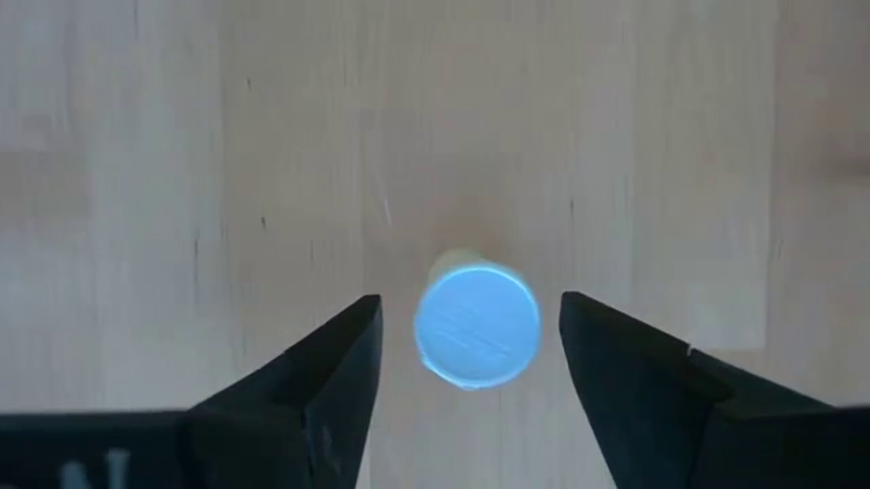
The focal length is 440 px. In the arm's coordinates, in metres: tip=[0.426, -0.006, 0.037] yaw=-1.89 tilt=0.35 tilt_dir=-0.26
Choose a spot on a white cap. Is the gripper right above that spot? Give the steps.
White cap: at (479, 317)
Spot straight below the gripper: (476, 316)
Gap right in the image ≈ -0.001 m
Gap up in the image ≈ 0.003 m
Image right, in the arm's axes = (cos(yaw), sin(yaw)) = (cos(-1.89), sin(-1.89)) = (-0.314, -0.949)
Image up, in the arm's axes = (-sin(yaw), cos(yaw)) = (0.949, -0.314)
Move = gap right · image right + gap up · image up = -0.001 · (-0.314, -0.949) + 0.003 · (0.949, -0.314) = (0.003, 0.000) m
Goal = tip + move = (0.426, -0.006) + (0.003, 0.000) = (0.429, -0.006) m
Length of the move = √(0.003² + 0.000²) = 0.003 m
Lined up (within 0.02 m)? 0.003 < 0.02, so yes
